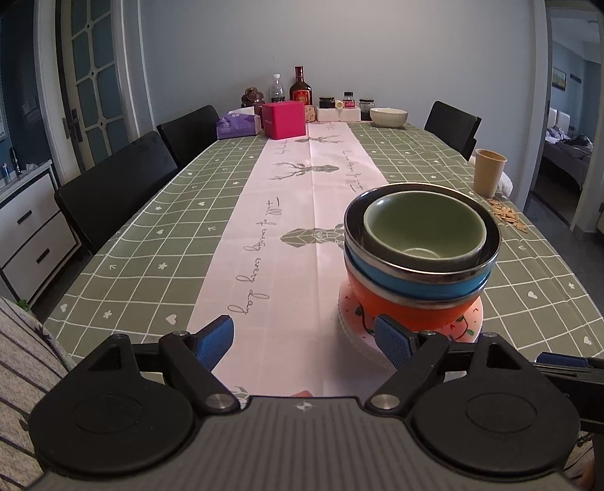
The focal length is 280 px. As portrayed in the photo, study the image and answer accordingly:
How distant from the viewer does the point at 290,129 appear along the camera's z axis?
0.881 meters

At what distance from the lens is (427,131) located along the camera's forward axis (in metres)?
0.957

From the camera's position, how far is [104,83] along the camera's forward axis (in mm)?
1153

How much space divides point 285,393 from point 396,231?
0.551 feet

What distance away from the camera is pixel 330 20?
0.915 meters

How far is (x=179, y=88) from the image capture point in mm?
1100

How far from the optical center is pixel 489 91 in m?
1.021

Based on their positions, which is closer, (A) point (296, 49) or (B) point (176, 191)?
(B) point (176, 191)

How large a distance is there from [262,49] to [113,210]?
0.989 m

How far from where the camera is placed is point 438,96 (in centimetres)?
108.2

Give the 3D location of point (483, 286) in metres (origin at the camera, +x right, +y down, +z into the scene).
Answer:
(0.129, 0.024, 0.171)

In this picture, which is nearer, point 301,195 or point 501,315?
point 501,315

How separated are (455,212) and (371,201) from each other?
74 mm

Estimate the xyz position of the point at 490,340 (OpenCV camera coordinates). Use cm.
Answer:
(6.7, 3.1, 8.1)

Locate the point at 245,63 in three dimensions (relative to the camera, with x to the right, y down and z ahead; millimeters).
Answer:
(-255, -844, 1038)

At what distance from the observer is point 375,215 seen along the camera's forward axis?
0.729 feet

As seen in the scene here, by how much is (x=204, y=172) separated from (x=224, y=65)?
74.6 centimetres

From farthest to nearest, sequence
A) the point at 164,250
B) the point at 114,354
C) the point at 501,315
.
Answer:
1. the point at 164,250
2. the point at 501,315
3. the point at 114,354

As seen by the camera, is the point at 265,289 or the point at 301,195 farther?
the point at 301,195

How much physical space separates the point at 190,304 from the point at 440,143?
0.895 m

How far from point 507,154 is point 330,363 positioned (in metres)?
1.623

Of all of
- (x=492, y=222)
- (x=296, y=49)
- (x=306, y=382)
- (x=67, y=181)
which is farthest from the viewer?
(x=67, y=181)

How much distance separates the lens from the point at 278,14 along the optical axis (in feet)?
2.958
